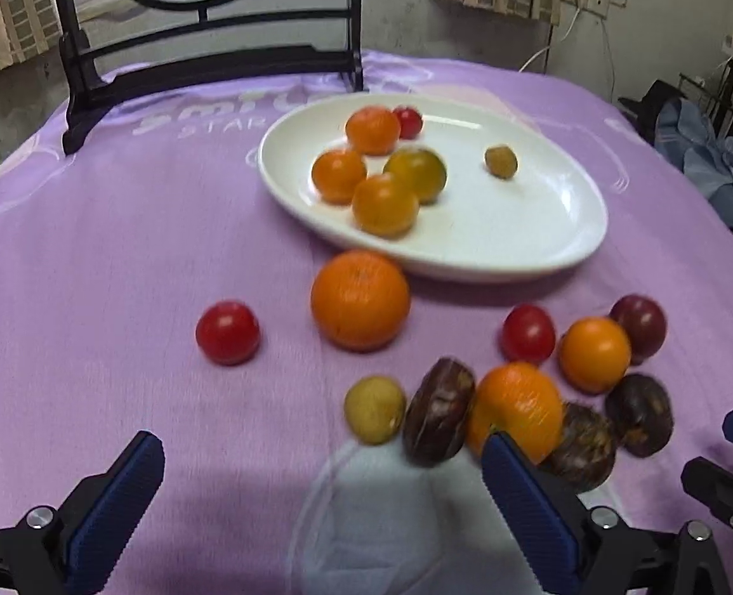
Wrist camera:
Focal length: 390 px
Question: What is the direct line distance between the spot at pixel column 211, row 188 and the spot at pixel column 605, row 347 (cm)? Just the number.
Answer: 27.8

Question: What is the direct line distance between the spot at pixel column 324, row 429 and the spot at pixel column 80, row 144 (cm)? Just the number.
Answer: 44.0

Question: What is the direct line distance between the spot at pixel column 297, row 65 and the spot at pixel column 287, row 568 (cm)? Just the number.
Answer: 46.9

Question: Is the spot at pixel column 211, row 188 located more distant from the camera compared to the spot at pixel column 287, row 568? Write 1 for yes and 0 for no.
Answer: 1

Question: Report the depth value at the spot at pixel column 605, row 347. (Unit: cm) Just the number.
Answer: 16.4

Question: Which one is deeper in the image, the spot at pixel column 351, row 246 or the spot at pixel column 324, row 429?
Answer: spot at pixel column 351, row 246

